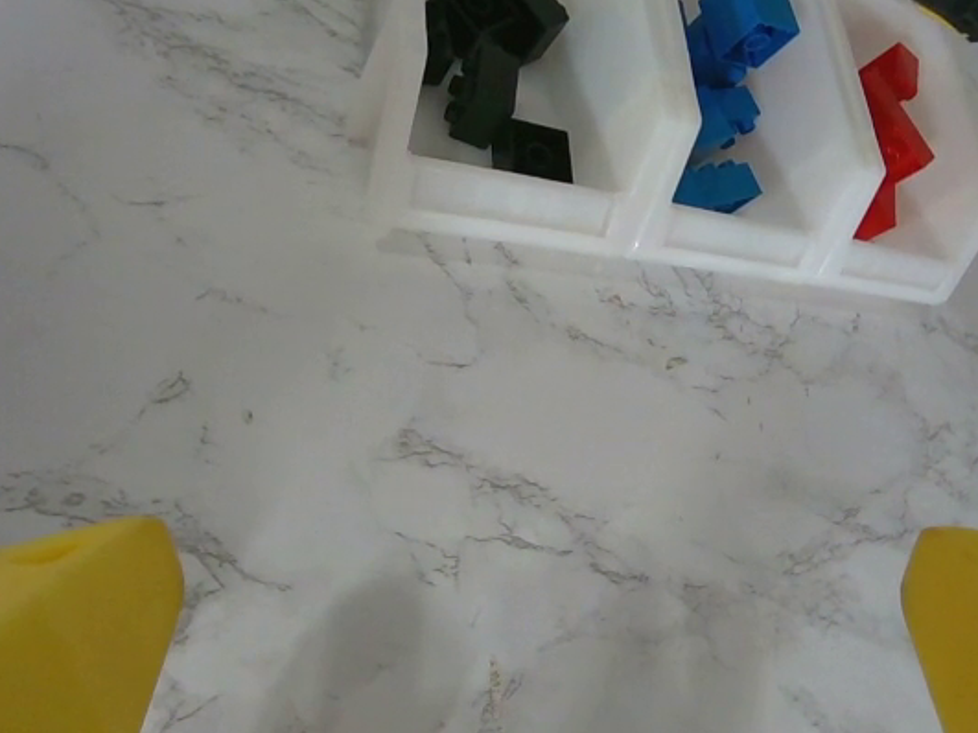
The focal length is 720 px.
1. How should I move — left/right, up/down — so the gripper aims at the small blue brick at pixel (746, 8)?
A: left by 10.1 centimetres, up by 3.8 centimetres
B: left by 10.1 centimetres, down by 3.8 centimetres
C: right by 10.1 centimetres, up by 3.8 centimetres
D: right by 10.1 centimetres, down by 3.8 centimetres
C
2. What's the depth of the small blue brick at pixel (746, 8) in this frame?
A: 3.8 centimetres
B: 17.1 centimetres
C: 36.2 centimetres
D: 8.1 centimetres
C
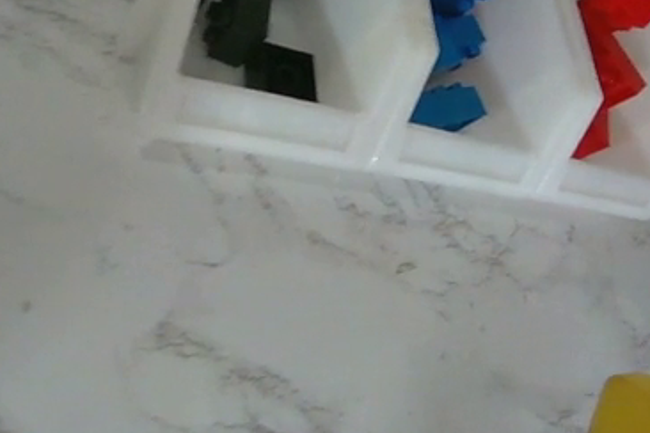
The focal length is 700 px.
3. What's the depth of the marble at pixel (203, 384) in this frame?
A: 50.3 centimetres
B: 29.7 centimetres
B
